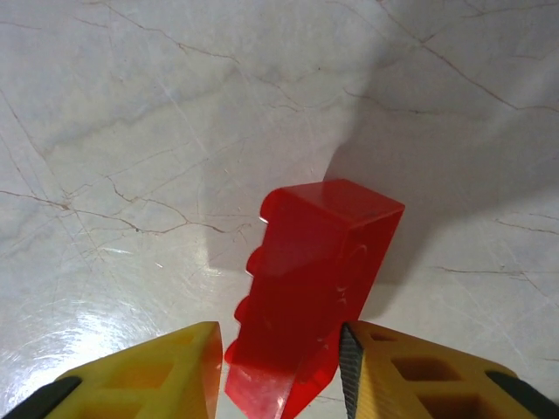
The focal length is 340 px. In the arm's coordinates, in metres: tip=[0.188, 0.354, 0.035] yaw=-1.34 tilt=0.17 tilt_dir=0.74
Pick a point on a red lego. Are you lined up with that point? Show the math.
Red lego: pixel (310, 279)
Spot straight below the gripper: (280, 339)
Offset right in the image: about 0.007 m
Offset up in the image: about 0.026 m
Image right, in the arm's axes = (cos(yaw), sin(yaw)) = (cos(-1.34), sin(-1.34)) = (0.229, -0.973)
Image up, in the arm's axes = (-sin(yaw), cos(yaw)) = (0.973, 0.229)
Move = offset right * image right + offset up * image up = 0.007 * (0.229, -0.973) + 0.026 * (0.973, 0.229) = (0.027, -0.001) m
Goal = tip + move = (0.188, 0.354) + (0.027, -0.001) = (0.215, 0.353) m
Distance to move = sqrt(0.027^2 + (-0.001)^2) = 0.027 m
Lined up (within 0.02 m)? 0.027 >= 0.02, so no
